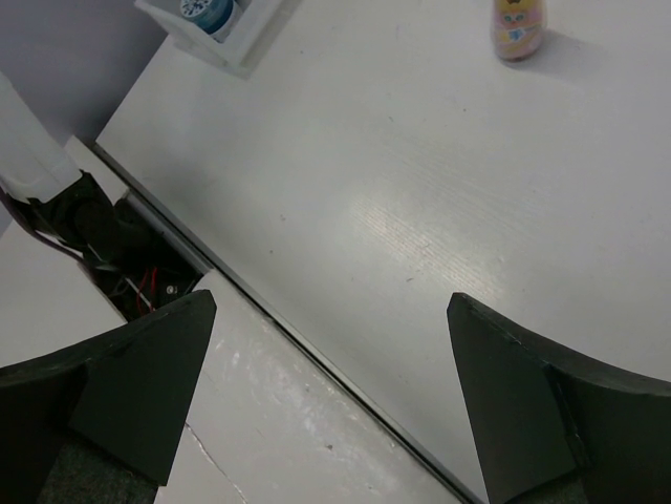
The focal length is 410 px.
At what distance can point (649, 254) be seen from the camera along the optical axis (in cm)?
31.7

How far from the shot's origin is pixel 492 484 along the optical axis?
0.349 ft

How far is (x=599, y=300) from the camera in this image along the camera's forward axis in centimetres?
32.3

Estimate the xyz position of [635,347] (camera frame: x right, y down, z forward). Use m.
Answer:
(0.219, 0.073, 0.305)

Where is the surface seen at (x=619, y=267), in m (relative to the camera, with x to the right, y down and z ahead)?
(0.218, 0.014, 0.323)

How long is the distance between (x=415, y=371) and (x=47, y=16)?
2.192ft

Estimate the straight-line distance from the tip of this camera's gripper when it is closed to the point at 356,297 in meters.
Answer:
0.26

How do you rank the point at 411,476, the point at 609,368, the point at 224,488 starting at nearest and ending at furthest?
the point at 609,368, the point at 411,476, the point at 224,488

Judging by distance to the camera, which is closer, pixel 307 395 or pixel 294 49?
pixel 307 395

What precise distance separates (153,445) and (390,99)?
16.43 inches

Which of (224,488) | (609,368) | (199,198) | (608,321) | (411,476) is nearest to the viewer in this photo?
(609,368)

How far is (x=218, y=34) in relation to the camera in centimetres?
53.1

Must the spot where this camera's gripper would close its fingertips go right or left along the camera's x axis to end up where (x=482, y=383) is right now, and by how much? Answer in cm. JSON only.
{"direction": "right", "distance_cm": 4.4}

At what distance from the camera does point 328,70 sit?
1.621 feet

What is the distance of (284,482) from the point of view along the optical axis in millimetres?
381

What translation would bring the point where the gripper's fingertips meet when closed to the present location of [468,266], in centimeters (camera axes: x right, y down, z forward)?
(11.7, -0.4, 22.1)

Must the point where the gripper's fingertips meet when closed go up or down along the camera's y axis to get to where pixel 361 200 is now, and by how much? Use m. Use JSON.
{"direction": "up", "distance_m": 0.070}

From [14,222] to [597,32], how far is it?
2.763 feet

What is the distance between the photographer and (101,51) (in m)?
0.63

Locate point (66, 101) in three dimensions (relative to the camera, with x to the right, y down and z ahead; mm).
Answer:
(-432, -229, 631)

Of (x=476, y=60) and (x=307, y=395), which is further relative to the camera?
(x=476, y=60)

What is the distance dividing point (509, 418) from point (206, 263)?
0.44 meters

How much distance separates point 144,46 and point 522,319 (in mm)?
693

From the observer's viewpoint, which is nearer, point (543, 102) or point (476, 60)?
point (543, 102)

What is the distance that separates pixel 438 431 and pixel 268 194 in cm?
30.6

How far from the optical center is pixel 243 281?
46.4 cm

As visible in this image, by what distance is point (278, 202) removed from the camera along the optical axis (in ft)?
1.55
